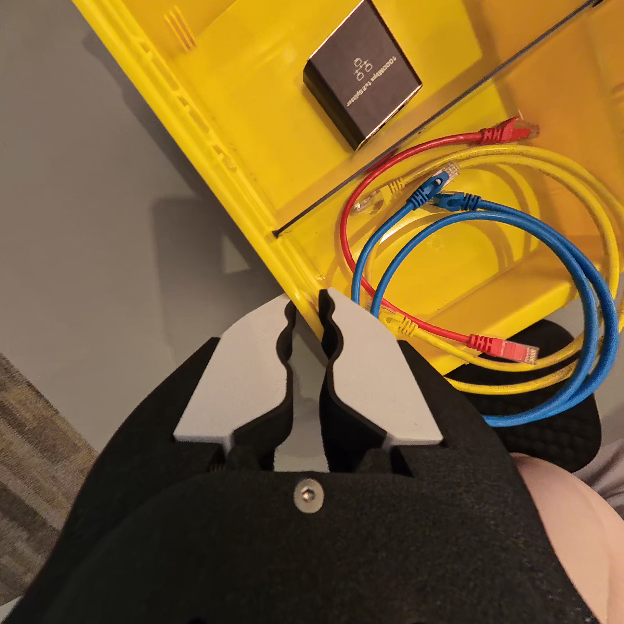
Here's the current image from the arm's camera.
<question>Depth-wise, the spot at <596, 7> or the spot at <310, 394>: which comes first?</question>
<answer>spot at <596, 7></answer>
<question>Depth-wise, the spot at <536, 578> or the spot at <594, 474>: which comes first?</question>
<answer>spot at <536, 578></answer>
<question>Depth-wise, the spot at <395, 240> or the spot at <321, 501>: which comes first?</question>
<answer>spot at <321, 501></answer>
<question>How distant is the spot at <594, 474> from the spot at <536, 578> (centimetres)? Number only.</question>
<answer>44.6</answer>
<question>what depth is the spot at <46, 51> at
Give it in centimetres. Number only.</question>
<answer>17.0</answer>
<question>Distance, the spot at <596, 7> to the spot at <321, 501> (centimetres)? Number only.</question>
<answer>25.1</answer>
